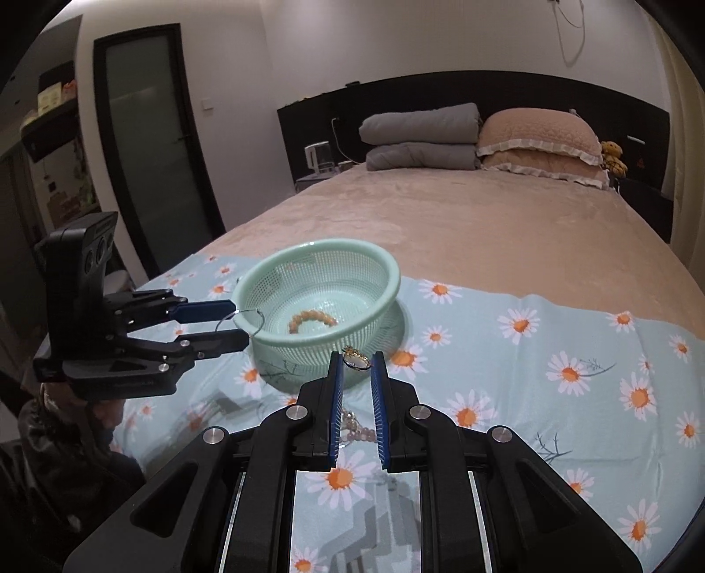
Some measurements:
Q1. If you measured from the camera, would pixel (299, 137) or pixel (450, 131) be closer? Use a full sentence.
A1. Out of pixel (299, 137) and pixel (450, 131), closest to the camera is pixel (450, 131).

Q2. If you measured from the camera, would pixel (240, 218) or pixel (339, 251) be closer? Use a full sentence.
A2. Out of pixel (240, 218) and pixel (339, 251), closest to the camera is pixel (339, 251).

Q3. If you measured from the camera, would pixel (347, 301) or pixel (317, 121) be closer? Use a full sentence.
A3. Out of pixel (347, 301) and pixel (317, 121), closest to the camera is pixel (347, 301).

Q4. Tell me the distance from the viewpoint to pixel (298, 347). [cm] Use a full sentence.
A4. From the lens, pixel (298, 347) is about 24.6 centimetres away.

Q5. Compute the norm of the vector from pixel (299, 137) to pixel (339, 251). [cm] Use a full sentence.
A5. The actual distance between pixel (299, 137) and pixel (339, 251) is close to 207.2 centimetres.

